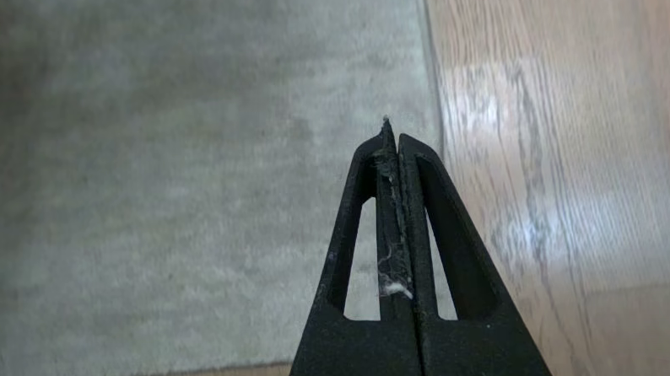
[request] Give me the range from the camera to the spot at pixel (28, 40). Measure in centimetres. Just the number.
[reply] 72.0
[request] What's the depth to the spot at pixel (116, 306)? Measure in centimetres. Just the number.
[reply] 66.0
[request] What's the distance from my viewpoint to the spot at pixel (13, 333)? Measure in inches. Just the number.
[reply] 26.2
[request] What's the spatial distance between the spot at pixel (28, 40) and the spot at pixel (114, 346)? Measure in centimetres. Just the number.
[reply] 41.0
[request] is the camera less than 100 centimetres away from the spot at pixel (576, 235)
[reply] yes
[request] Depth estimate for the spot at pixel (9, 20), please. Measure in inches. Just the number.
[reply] 28.6
